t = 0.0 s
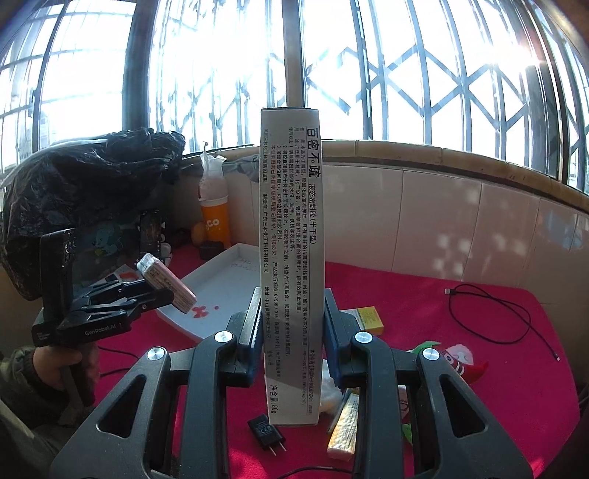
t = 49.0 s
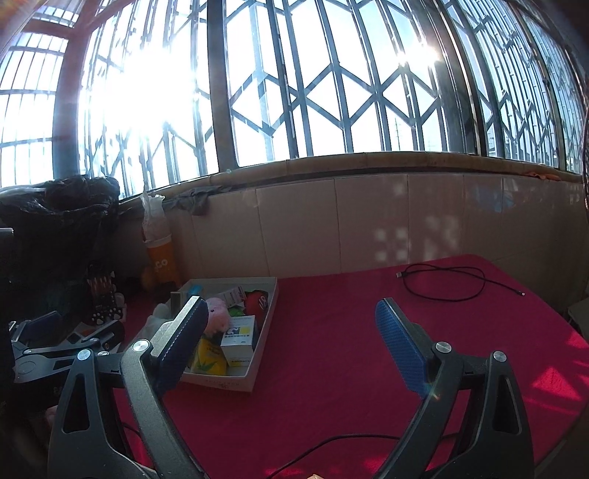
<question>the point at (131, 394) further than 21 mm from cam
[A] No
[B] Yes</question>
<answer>[B] Yes</answer>
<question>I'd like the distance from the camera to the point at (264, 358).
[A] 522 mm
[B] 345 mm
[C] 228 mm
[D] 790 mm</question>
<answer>[B] 345 mm</answer>
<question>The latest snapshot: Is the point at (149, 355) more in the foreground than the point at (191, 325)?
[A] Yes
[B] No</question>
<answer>[A] Yes</answer>
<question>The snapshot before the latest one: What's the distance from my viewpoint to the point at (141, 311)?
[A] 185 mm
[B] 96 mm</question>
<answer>[A] 185 mm</answer>
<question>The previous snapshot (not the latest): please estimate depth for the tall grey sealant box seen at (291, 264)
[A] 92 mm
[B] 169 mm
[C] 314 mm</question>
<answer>[A] 92 mm</answer>
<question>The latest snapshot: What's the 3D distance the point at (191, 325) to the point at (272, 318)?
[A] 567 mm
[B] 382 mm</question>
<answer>[B] 382 mm</answer>
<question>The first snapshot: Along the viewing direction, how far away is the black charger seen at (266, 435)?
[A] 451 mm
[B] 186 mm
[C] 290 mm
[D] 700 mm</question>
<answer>[B] 186 mm</answer>
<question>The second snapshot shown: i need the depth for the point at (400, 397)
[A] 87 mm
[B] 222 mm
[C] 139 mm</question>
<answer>[B] 222 mm</answer>
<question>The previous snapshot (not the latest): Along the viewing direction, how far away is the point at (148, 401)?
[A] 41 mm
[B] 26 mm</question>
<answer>[A] 41 mm</answer>
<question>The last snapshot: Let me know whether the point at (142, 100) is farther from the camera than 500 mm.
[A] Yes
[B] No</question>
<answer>[A] Yes</answer>
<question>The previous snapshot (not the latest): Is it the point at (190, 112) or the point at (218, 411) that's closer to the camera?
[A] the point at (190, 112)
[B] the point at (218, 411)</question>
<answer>[B] the point at (218, 411)</answer>
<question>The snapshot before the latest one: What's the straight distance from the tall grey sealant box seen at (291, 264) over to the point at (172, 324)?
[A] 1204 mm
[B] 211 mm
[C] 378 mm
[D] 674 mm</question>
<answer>[C] 378 mm</answer>
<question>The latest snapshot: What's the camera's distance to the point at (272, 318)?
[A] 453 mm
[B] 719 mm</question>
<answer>[A] 453 mm</answer>
